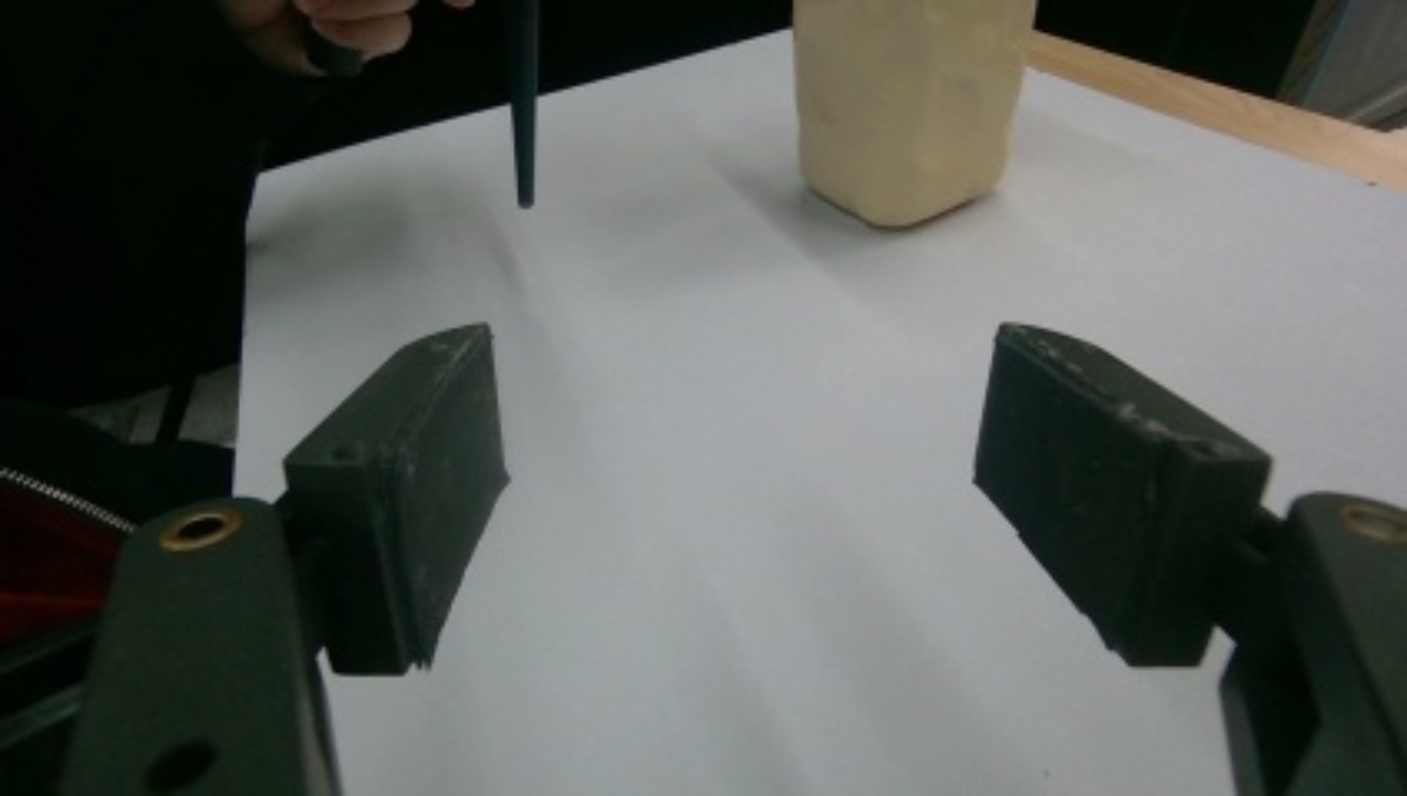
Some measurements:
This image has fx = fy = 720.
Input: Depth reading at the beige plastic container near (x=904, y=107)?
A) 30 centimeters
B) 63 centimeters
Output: A)
